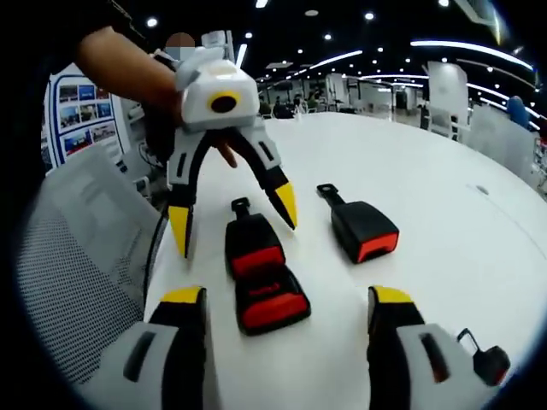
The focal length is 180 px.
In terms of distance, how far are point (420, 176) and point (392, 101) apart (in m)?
6.101

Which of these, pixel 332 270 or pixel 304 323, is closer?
pixel 304 323

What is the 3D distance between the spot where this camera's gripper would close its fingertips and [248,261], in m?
0.040

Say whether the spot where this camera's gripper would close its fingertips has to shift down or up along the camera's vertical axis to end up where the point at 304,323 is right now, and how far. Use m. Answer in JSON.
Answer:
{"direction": "down", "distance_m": 0.024}

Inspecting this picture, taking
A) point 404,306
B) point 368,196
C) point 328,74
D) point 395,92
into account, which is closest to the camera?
point 404,306

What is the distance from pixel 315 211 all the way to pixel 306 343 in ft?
0.538

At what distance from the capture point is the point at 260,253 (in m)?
0.145

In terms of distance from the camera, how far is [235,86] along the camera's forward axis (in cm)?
12.6

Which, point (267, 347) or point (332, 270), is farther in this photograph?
point (332, 270)

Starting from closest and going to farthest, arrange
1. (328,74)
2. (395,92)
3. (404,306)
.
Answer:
(404,306) < (395,92) < (328,74)

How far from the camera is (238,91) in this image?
13.0 cm

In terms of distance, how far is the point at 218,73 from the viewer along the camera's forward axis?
11.8 centimetres

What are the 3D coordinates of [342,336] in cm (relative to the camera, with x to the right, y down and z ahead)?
(4.5, 9.1, 10.1)

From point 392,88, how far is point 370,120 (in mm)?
5420

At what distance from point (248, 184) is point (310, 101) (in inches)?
219.84

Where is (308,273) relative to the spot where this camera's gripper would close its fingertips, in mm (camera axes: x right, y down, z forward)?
(21, -3, 30)

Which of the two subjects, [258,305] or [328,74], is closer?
[258,305]

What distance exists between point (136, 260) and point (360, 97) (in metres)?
6.481

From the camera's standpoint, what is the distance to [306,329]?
0.365 ft

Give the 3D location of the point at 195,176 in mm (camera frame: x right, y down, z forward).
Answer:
(-88, -34, 169)

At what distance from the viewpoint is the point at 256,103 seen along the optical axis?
5.89 inches

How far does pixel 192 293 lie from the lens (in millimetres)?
124

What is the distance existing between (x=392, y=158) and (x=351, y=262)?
34.6cm

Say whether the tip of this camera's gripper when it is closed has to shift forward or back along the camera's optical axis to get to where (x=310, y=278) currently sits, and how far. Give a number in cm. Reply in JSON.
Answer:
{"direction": "forward", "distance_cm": 2.5}

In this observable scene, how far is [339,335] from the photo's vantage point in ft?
0.335

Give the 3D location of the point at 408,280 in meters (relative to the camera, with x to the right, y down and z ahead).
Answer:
(0.117, 0.065, 0.124)

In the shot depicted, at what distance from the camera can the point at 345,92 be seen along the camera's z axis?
4768 millimetres
